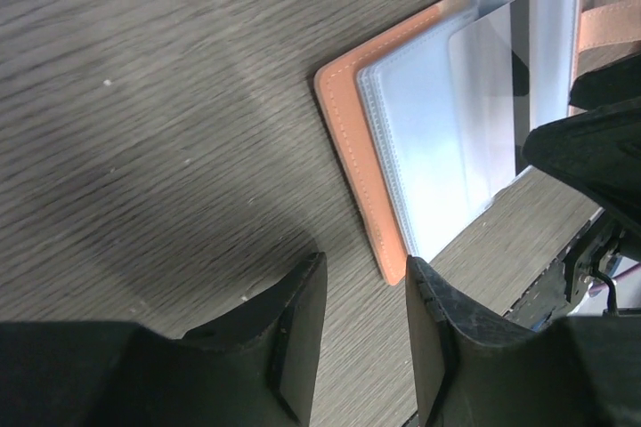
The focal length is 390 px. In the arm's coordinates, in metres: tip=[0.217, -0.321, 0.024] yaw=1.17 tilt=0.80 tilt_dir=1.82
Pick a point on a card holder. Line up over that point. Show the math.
Card holder: pixel (349, 133)
Going straight down, the gripper lands at: (342, 249)
Gap right in the image ≈ 0.000 m
Gap up in the image ≈ 0.049 m
Image right, in the arm's axes = (cos(yaw), sin(yaw)) = (cos(1.17), sin(1.17)) = (0.390, 0.921)
Image up, in the arm's axes = (-sin(yaw), cos(yaw)) = (-0.921, 0.390)
Move = gap right × image right + gap up × image up = 0.000 × (0.390, 0.921) + 0.049 × (-0.921, 0.390) = (-0.045, 0.019) m
Goal = tip + move = (0.217, -0.321) + (-0.045, 0.019) = (0.172, -0.302) m
Length of the move = √((-0.045)² + 0.019²) = 0.049 m
Already lined up (within 0.02 m)? 0.049 ≥ 0.02, so no
